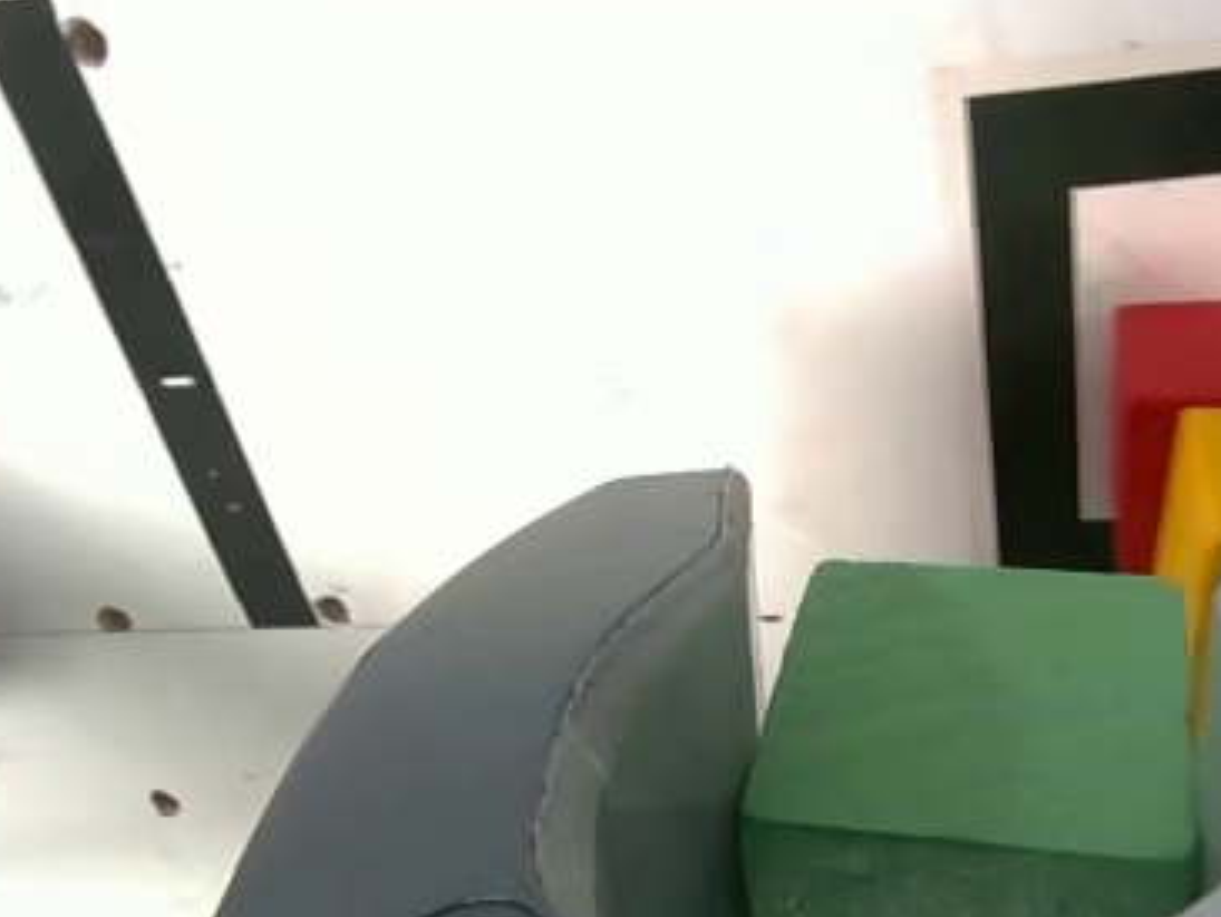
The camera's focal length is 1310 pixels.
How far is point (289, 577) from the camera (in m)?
0.324
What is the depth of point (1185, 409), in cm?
21.4
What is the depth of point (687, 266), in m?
0.258
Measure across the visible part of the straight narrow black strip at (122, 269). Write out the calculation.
True span ~ 14.8 cm
Edges: (5, 2), (278, 624)
Span in the image = sqrt((278 - 5)**2 + (624 - 2)**2) = 679 px
